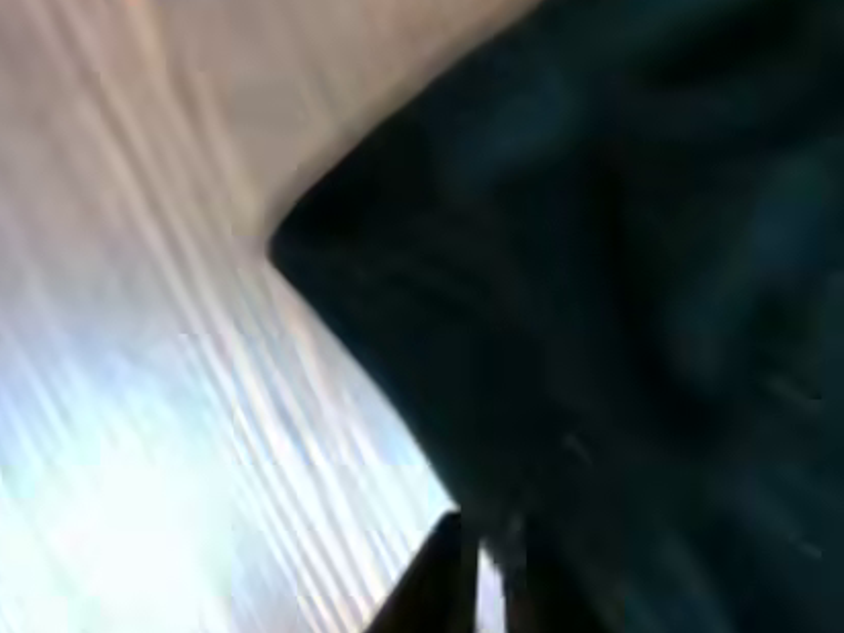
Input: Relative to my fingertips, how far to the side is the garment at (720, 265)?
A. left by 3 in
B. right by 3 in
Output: B
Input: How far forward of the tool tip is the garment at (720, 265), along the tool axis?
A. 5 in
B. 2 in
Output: A
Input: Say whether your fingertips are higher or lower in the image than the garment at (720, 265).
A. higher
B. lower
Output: B
